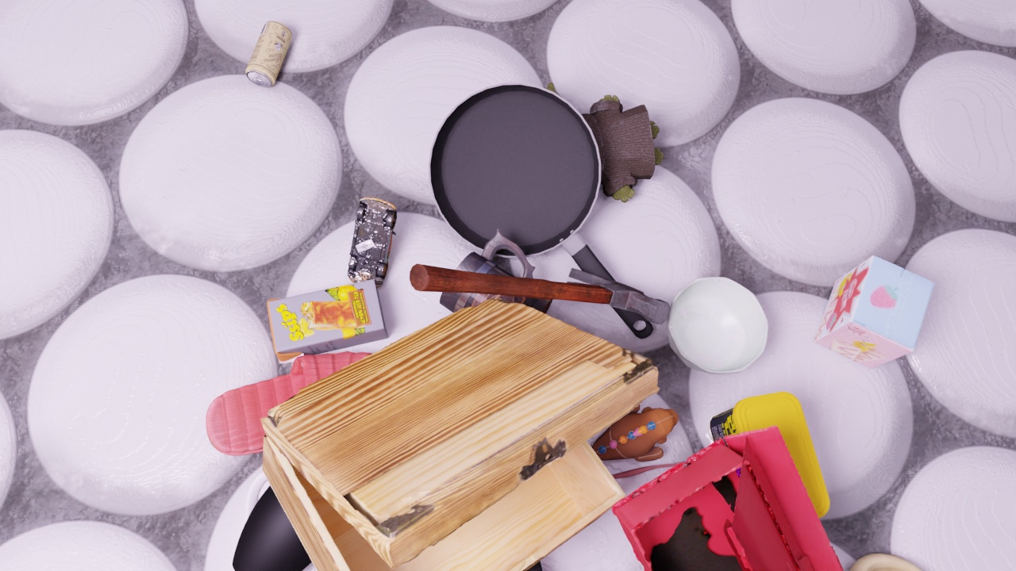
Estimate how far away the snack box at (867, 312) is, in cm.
86.2
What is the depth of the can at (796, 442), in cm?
79.6
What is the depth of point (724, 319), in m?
0.831
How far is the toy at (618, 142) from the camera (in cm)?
91.9
